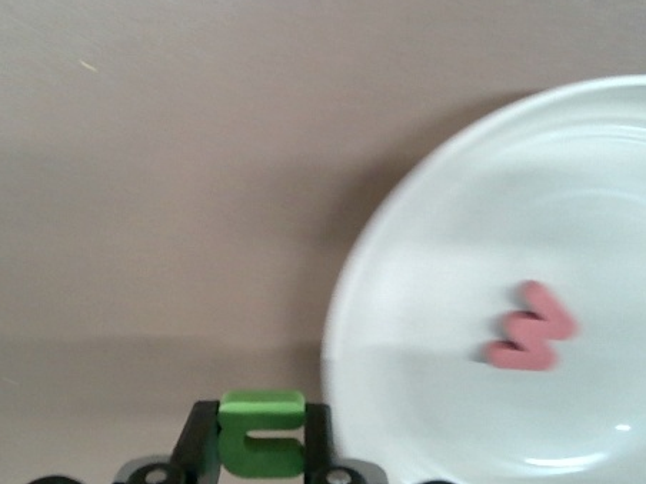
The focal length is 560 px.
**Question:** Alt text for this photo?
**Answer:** A gripper holds a green piece beside a white plate with a pink piece on it.

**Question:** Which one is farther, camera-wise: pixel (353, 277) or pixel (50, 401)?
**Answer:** pixel (50, 401)

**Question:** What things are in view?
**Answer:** A white plate, a pink zigzag-shaped piece, a green piece held in a black gripper, and a plain brownish-grey surface.

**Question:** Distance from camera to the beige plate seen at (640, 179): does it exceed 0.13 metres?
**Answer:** yes

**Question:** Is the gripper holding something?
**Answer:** Yes, there is an object between its jaws.

